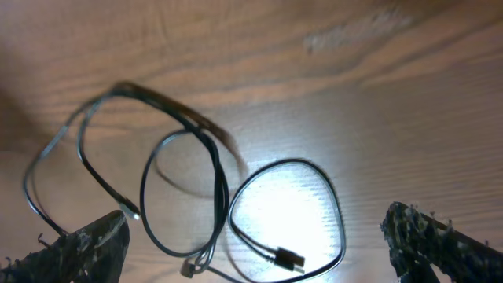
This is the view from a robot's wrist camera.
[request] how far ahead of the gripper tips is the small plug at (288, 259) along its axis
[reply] Around 130 millimeters.
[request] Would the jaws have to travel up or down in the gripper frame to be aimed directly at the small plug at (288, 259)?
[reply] Down.
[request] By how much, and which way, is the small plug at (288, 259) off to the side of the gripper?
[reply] Right by 43 millimeters.
